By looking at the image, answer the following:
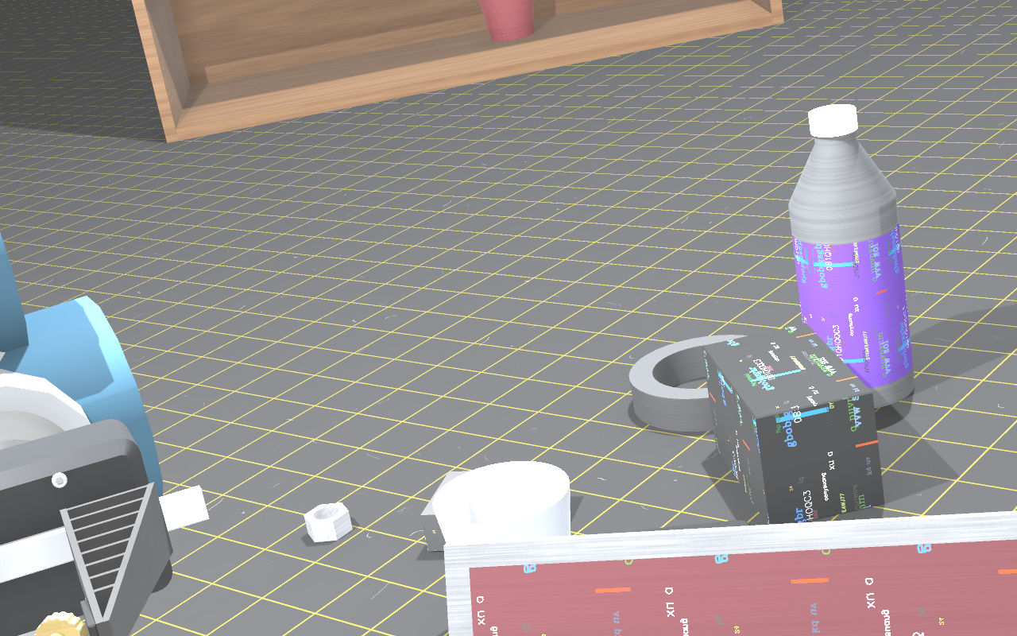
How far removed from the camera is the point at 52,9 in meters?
3.660

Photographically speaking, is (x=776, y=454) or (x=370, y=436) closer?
(x=776, y=454)

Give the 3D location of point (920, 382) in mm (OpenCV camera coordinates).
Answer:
(276, 43, 1157)

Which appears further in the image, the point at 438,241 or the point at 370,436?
the point at 438,241

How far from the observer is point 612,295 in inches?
55.86

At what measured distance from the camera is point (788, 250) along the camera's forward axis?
144.8cm

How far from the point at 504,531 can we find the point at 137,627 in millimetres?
263

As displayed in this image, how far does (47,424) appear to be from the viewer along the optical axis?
0.655 meters

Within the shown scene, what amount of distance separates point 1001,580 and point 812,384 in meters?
0.451

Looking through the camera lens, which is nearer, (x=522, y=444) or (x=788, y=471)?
(x=788, y=471)

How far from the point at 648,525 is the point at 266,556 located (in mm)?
242

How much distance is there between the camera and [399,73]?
2331 millimetres

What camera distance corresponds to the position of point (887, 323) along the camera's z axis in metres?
1.115

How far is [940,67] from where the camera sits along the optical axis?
75.83 inches

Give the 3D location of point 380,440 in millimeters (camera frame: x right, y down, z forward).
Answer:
(-91, 87, 1222)

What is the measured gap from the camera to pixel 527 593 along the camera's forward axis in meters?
0.599

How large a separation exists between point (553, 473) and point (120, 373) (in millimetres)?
306
